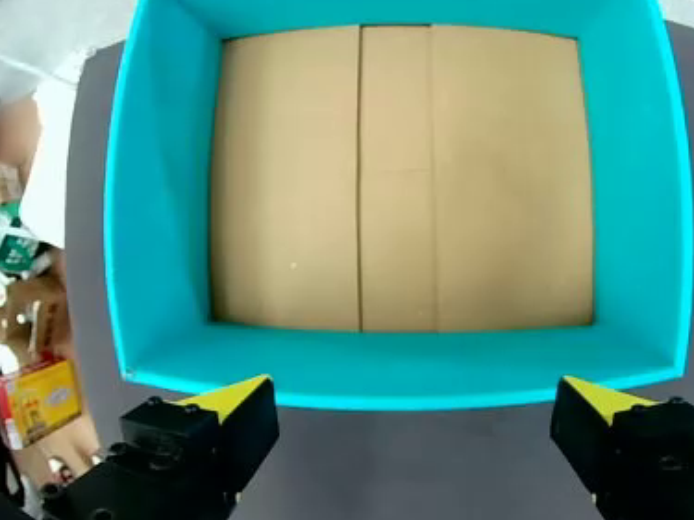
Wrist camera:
(1) is the point at (372,282) nearer to camera compared to the point at (147,350)
True or false?
Solution: False
(2) Work out how far the point at (180,289) is from the camera's viewpoint. Answer in centimetres. Round it.
Solution: 31
(3) What is the depth value of the point at (548,269)? Answer in centimetres. Round it.
Solution: 31
(4) depth of the point at (491,326)
Answer in centimetres. Round it.
Solution: 32
(5) Tell me the distance from the viewpoint to the point at (632,124). Answer in centimetres. Round it.
Solution: 22
(6) Can you tell how far the point at (404,239) is from the camera? Answer in centimetres. Round it.
Solution: 33
(7) Say how far the point at (372,282) is from the point at (491,326). Answer in centimetres. Round it.
Solution: 11
